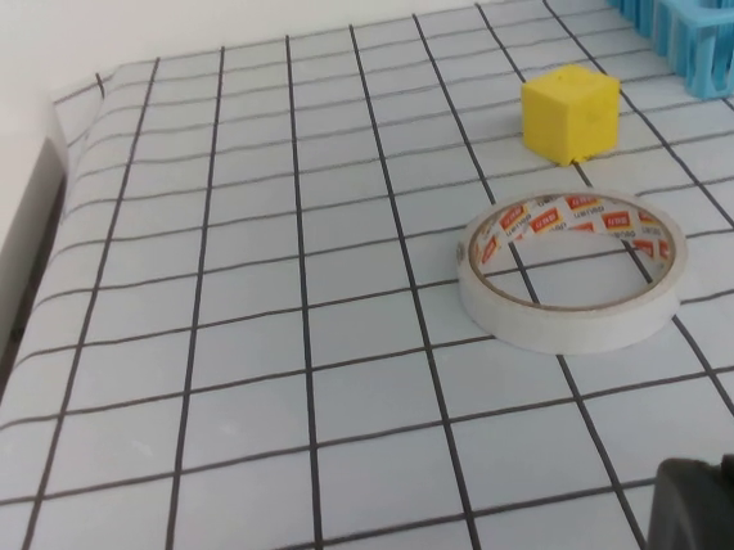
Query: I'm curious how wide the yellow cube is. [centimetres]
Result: 4.9 centimetres
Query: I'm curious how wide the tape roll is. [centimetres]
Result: 8.9 centimetres
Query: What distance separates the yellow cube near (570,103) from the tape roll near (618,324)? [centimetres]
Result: 14.3 centimetres
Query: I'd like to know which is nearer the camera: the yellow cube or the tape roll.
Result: the tape roll
